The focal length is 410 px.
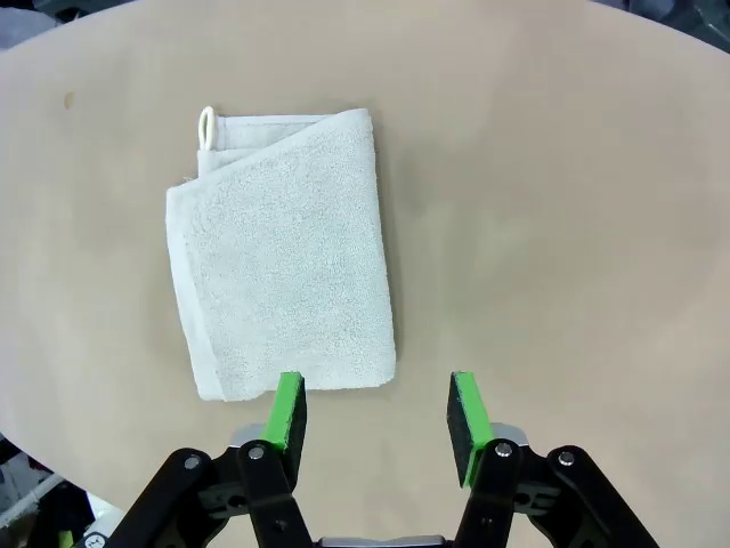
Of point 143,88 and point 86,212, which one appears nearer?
point 143,88

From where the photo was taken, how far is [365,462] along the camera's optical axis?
33.6cm

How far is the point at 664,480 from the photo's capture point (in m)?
0.291

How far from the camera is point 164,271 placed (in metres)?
0.340

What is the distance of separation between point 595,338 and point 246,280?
0.278m

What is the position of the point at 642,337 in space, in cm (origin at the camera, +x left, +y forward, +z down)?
(-21.9, 27.7, 4.3)

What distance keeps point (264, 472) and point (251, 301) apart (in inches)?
9.52

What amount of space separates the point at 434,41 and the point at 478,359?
24.1cm

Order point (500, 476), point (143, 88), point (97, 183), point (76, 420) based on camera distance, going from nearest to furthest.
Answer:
point (500, 476)
point (143, 88)
point (97, 183)
point (76, 420)

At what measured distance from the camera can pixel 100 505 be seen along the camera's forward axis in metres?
0.601

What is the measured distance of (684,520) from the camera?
0.293 metres

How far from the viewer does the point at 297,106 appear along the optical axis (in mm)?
295

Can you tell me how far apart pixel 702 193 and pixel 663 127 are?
0.062m

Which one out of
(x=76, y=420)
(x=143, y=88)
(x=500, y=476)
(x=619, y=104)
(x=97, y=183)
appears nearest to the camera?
(x=500, y=476)

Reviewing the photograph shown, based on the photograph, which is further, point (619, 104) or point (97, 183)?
point (97, 183)

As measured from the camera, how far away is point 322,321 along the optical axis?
1.031ft

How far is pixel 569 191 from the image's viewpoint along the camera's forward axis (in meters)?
0.270

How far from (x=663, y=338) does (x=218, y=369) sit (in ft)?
1.229

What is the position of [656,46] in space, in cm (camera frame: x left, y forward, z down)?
(-23.3, 23.4, -19.1)

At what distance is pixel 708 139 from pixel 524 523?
375 millimetres

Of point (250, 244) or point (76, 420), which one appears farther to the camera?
point (76, 420)

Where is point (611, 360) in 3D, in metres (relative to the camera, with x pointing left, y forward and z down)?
(-0.193, 0.284, 0.061)

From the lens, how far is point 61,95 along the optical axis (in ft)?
1.088
